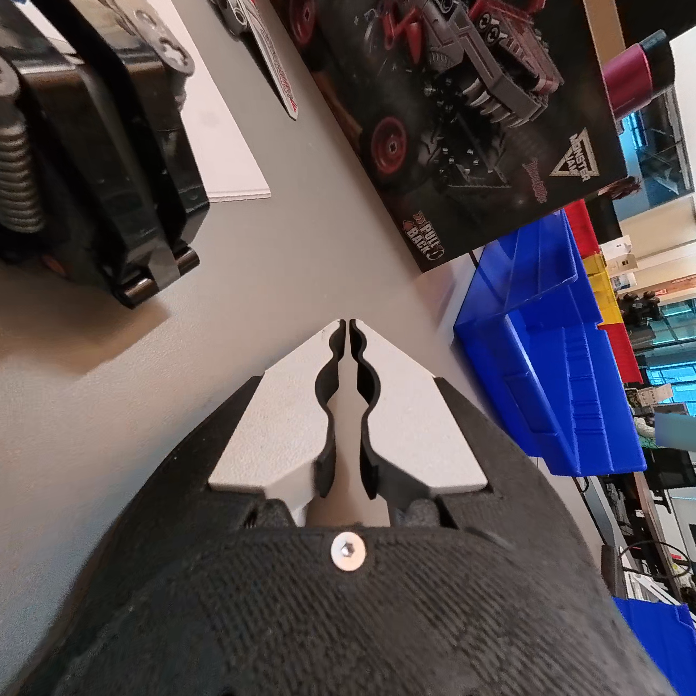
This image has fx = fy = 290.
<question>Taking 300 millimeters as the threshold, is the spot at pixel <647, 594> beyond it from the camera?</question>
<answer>Yes</answer>
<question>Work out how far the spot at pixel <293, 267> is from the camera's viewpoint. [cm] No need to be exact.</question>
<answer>About 16 centimeters from the camera.</answer>
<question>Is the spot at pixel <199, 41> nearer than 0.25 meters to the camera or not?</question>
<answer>Yes</answer>
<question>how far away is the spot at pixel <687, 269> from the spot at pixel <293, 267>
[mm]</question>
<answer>It's about 7299 millimeters.</answer>
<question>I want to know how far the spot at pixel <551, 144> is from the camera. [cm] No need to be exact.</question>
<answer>The depth is 18 centimeters.</answer>
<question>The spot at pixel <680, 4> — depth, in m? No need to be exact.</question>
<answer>It's 0.87 meters away.</answer>
